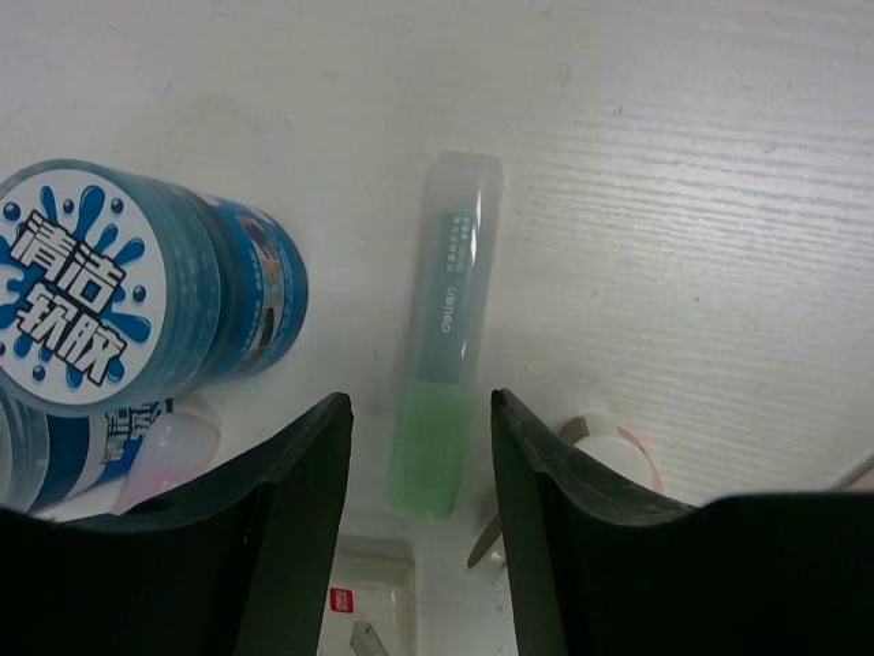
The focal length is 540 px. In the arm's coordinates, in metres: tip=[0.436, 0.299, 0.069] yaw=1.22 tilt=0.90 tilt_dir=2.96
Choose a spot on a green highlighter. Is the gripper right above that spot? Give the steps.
Green highlighter: pixel (445, 412)
Going straight down, the gripper lands at: (438, 392)
Error right in the image ≈ 0.002 m
Error up in the image ≈ -0.007 m
Image right, in the arm's axes = (cos(yaw), sin(yaw)) = (cos(1.22), sin(1.22)) = (0.344, 0.939)
Image up, in the arm's axes = (-sin(yaw), cos(yaw)) = (-0.939, 0.344)
Move = error right * image right + error up * image up = 0.002 * (0.344, 0.939) + (-0.007) * (-0.939, 0.344) = (0.007, -0.001) m
Target = tip + move = (0.436, 0.299) + (0.007, -0.001) = (0.443, 0.298) m
Length of the move = sqrt(0.007^2 + (-0.001)^2) = 0.007 m
Lined up (within 0.02 m)? 0.007 < 0.02, so yes
